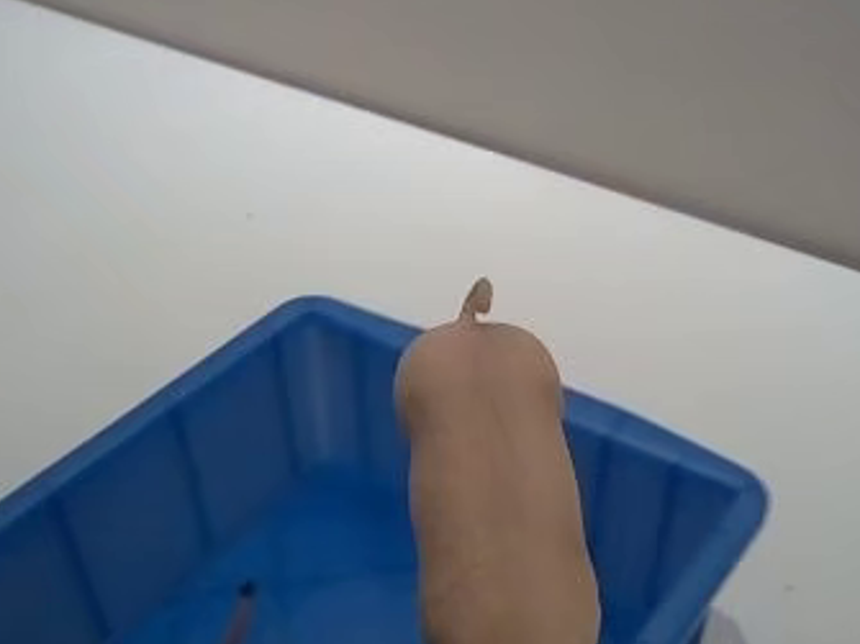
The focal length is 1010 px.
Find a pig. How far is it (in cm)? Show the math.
Position in the image: (507, 578)
Opposite edges: (419, 594), (589, 556)
Span in pixels = √((589 − 419)² + (594 − 556)²) = 174 px
Actual span ≈ 2.9 cm
Depth = focal length × actual span / span in pixels = 1010 × 2.9 / 174 = 16.8 cm
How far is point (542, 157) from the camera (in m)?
0.590
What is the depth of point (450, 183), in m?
0.562
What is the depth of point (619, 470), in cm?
30.9
